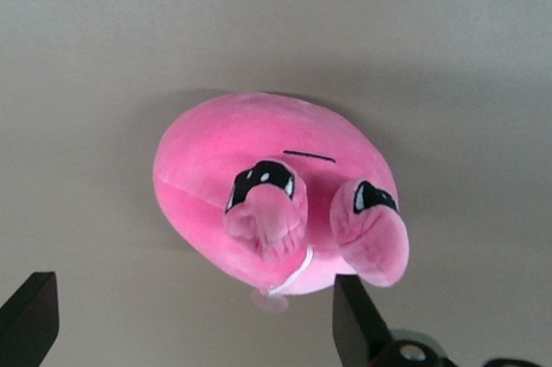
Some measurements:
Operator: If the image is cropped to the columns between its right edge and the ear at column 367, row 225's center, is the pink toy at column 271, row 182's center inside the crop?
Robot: No
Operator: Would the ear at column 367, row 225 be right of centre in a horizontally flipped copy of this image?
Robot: No
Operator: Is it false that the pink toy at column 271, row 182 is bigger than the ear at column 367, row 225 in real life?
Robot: No
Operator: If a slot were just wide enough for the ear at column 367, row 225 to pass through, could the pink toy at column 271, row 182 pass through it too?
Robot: No
